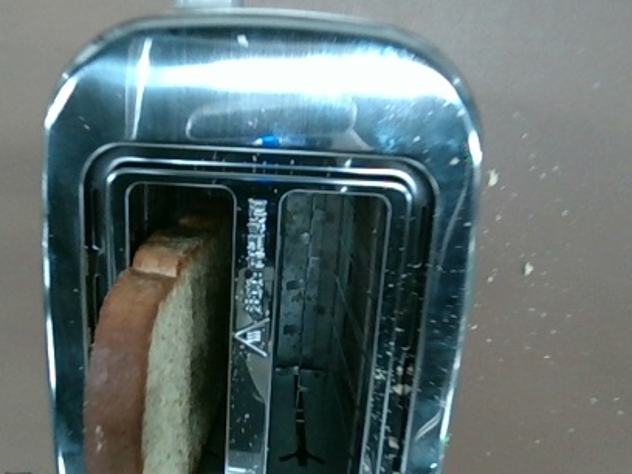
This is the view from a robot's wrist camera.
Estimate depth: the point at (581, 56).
The camera is 37.8 cm from the point at (581, 56).
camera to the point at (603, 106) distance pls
Roughly 38.6 cm from the viewpoint.
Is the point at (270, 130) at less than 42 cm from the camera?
yes
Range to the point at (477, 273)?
Its depth is about 40.6 cm.
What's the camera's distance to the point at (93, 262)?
That's 20.0 cm.
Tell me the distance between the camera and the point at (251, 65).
Maybe 18.9 cm.
